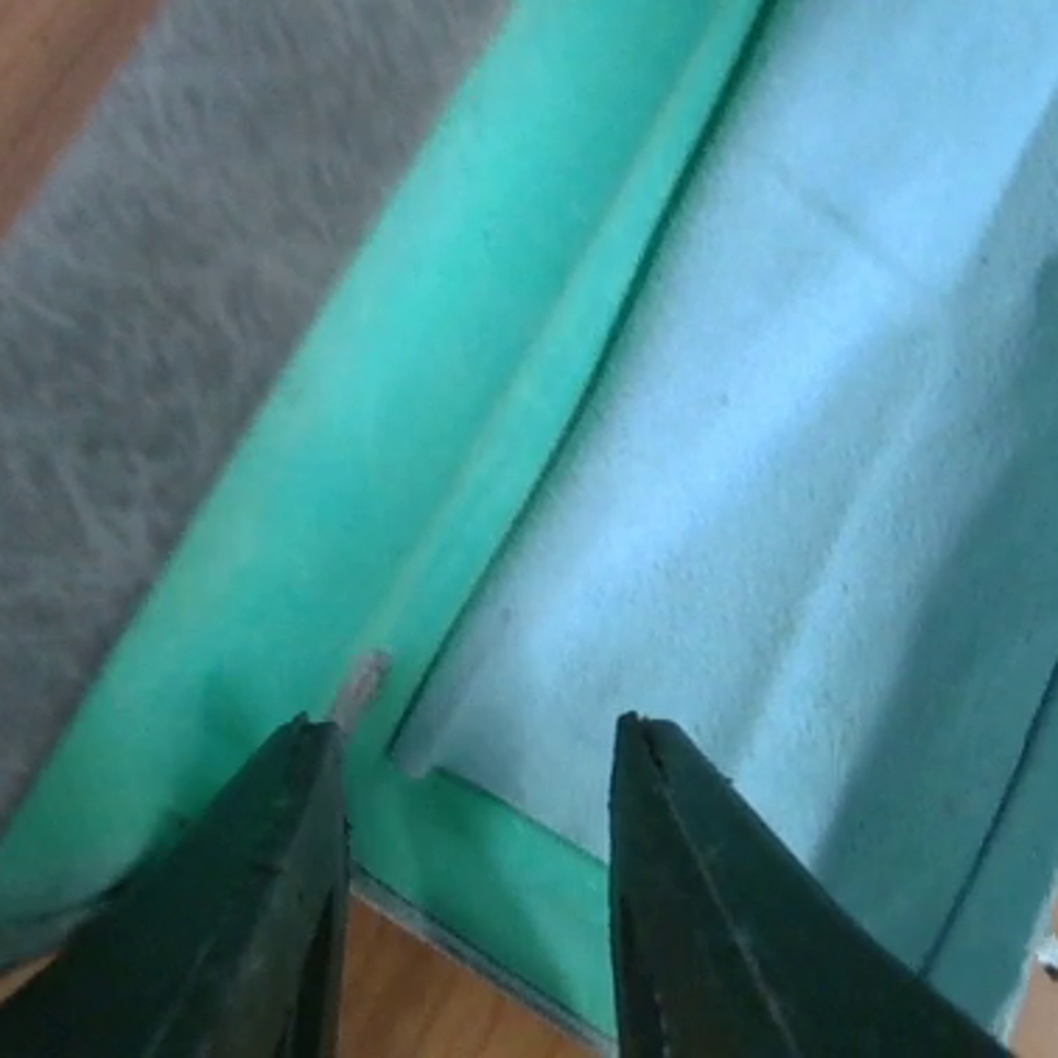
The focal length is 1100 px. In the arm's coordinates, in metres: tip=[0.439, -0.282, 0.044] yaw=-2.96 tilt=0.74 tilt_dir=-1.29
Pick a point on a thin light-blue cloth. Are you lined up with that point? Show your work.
Thin light-blue cloth: pixel (866, 513)
Spot straight below the gripper: (498, 780)
Offset right in the image ≈ 0.042 m
Offset up in the image ≈ 0.029 m
Image right, in the arm's axes = (cos(yaw), sin(yaw)) = (cos(-2.96), sin(-2.96)) = (-0.984, -0.181)
Image up, in the arm's axes = (-sin(yaw), cos(yaw)) = (0.181, -0.984)
Move = offset right × image right + offset up × image up = 0.042 × (-0.984, -0.181) + 0.029 × (0.181, -0.984) = (-0.036, -0.036) m
New position = tip + move = (0.439, -0.282) + (-0.036, -0.036) = (0.403, -0.318) m
Length of the move = √((-0.036)² + (-0.036)²) = 0.051 m
Lined up (within 0.02 m)? 0.051 ≥ 0.02, so no
